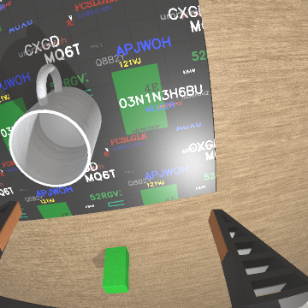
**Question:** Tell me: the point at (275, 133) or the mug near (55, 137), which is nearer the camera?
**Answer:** The mug near (55, 137).

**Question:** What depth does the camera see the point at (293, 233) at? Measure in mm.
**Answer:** 1934 millimeters.

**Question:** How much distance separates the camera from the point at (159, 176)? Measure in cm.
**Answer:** 35.3 centimeters.

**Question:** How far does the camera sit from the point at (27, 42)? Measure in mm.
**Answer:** 241 millimeters.

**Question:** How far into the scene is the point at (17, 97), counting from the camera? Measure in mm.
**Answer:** 274 millimeters.

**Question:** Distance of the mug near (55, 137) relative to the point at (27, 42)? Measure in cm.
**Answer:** 13.3 centimeters.

